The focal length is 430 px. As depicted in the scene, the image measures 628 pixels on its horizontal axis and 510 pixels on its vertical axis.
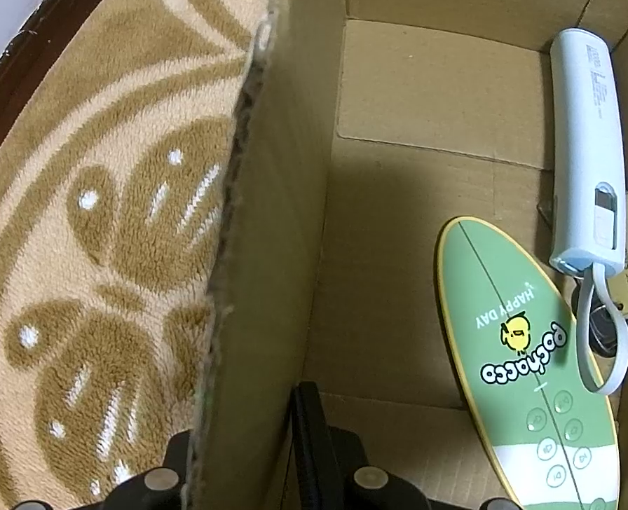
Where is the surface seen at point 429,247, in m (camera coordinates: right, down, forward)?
(0.042, -0.003, 0.155)

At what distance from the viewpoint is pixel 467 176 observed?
16.1cm

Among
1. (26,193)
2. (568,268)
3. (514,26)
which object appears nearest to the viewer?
(568,268)

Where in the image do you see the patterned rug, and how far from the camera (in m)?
(101, 221), 0.190 m

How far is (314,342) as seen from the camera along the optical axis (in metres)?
0.148

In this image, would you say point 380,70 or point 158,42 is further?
point 158,42

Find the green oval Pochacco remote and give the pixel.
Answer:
(533, 382)

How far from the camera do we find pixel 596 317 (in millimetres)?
135

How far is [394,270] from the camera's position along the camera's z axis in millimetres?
154

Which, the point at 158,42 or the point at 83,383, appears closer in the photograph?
the point at 83,383

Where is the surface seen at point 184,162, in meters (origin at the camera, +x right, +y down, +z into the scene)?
(-0.059, -0.044, 0.193)

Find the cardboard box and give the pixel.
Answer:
(494, 122)

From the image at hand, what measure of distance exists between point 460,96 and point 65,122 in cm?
21.0

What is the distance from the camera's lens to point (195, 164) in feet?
0.629

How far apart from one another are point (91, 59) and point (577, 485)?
0.333 m

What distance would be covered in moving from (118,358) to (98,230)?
0.207 feet

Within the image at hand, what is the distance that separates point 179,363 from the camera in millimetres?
164

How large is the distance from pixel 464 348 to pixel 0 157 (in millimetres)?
275

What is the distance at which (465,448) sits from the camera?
0.443ft

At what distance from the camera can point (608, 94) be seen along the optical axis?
13.9 cm
